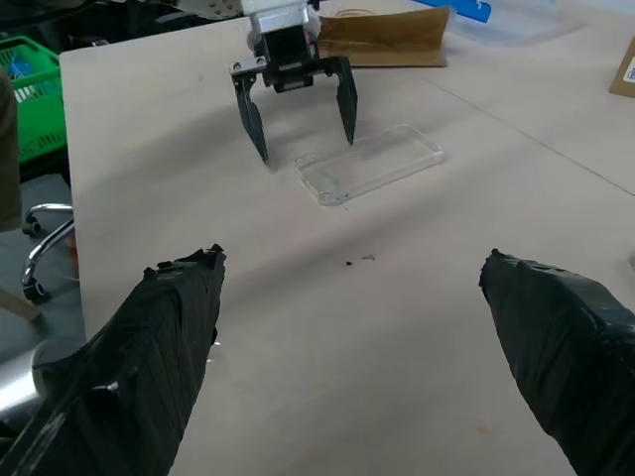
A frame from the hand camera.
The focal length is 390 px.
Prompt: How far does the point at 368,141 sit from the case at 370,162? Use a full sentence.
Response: The actual distance between the case at 370,162 and the point at 368,141 is close to 32 mm.

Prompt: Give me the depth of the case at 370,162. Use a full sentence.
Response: Along the camera's viewing axis, the case at 370,162 is 326 mm out.

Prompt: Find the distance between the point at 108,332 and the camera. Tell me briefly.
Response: The point at 108,332 sits 62 mm from the camera.

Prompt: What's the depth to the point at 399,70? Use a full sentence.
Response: The distance from the camera to the point at 399,70 is 450 mm.

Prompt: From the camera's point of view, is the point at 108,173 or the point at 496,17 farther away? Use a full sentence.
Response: When the point at 496,17 and the point at 108,173 are compared by camera distance, the farther is the point at 496,17.

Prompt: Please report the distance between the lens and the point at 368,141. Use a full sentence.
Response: Relative to the camera, the point at 368,141 sits at a depth of 348 mm.

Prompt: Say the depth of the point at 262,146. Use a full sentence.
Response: Seen from the camera, the point at 262,146 lies at a depth of 330 mm.

